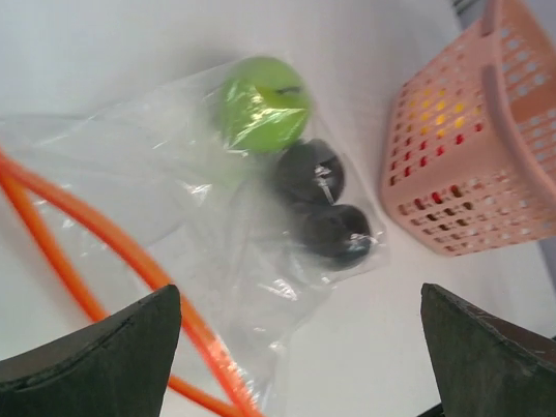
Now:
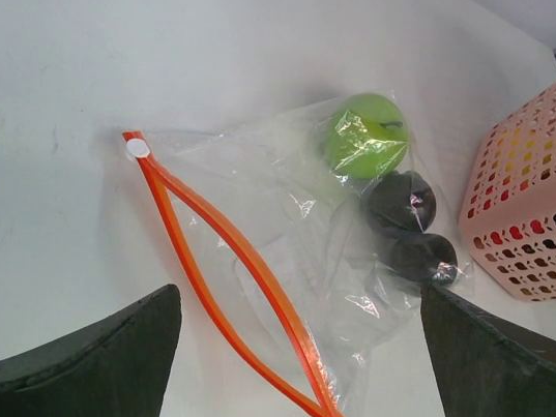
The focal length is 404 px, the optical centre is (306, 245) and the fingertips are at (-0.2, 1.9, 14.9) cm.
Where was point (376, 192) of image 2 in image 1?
[281, 166]
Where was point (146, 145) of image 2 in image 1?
out of view
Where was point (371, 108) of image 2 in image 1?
[264, 73]
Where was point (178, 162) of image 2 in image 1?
[36, 155]
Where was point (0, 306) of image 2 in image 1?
out of view
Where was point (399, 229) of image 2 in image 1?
[308, 203]
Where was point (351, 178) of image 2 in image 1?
[251, 153]
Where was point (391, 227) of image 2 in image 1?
[300, 201]
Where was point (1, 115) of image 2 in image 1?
out of view
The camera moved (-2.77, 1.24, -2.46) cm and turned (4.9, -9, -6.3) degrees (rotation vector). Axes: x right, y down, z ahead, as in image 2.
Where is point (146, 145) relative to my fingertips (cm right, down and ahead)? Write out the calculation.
Match in image 1: out of view, so can't triangulate
Depth by eye ≈ 30.2 cm
Right of the camera = (x - centre x) · depth / focal length = (146 - 306) · 30.2 / 404 = -12.0 cm
Down from the camera = (y - centre y) · depth / focal length = (145 - 245) · 30.2 / 404 = -7.5 cm
Offset = (right, down, depth) - fingertips = (-12.0, -7.5, 30.2) - (-0.2, 1.9, 14.9) = (-11.8, -9.4, 15.3) cm
Between the fingers? no
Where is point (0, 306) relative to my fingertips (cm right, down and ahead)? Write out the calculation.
Match in image 1: out of view, so can't triangulate
Depth by eye ≈ 23.4 cm
Right of the camera ≈ -18.0 cm
Down from the camera ≈ 3.6 cm
Offset = (right, down, depth) - fingertips = (-18.0, 3.6, 23.4) - (-0.2, 1.9, 14.9) = (-17.8, 1.7, 8.5) cm
Between the fingers? no
